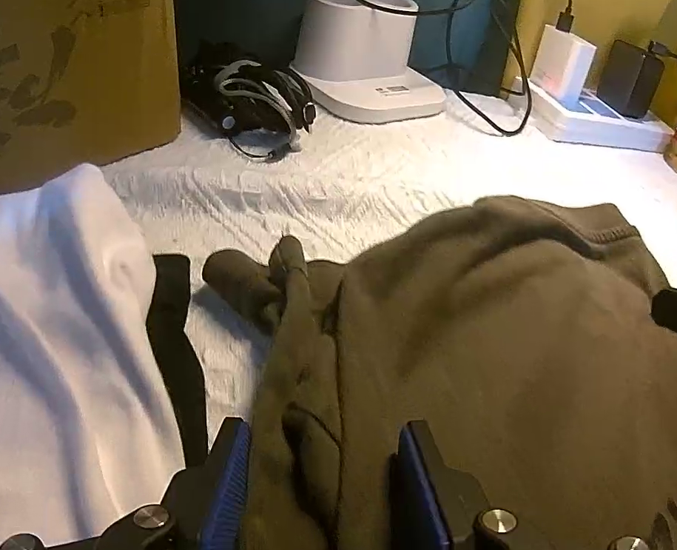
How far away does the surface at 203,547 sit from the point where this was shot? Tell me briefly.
In this image, the depth of the surface at 203,547 is roughly 2.5 in.
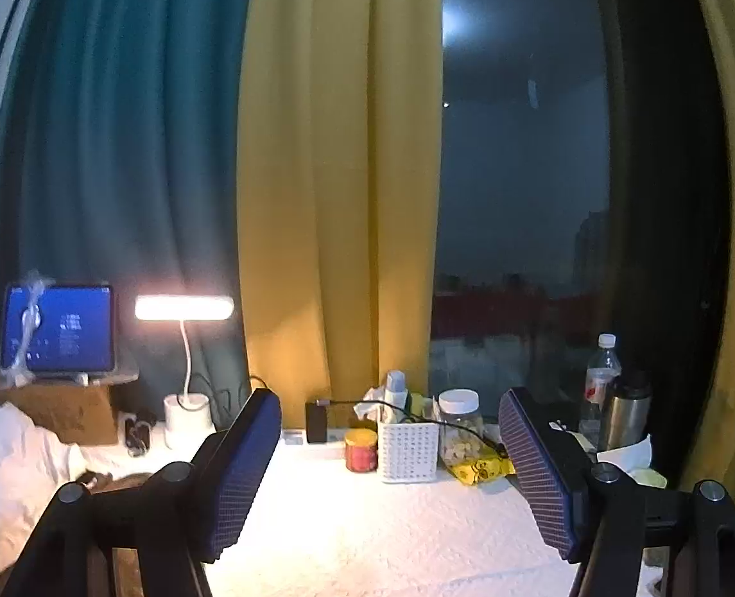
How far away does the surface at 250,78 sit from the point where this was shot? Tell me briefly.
In this image, the depth of the surface at 250,78 is roughly 21.8 in.
